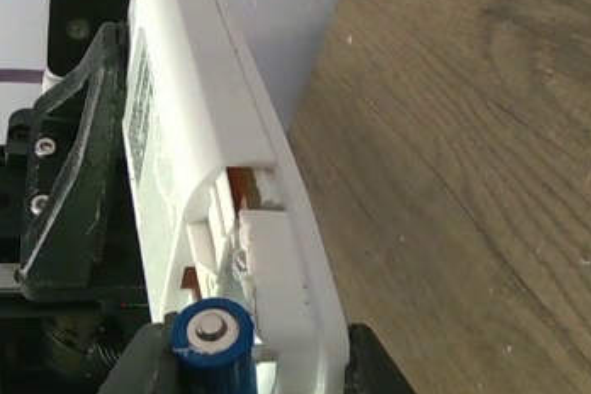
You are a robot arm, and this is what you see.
Query: Please say if the blue battery seen at (213, 330) is on the left or right of the tool.
A. right
B. left
Result: B
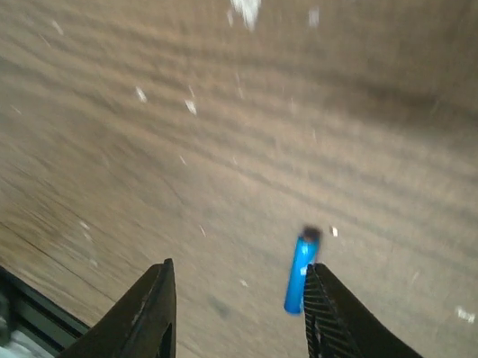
Query: Please say if the blue battery seen at (309, 240) is on the left or right of the tool.
A. left
B. right
Result: B
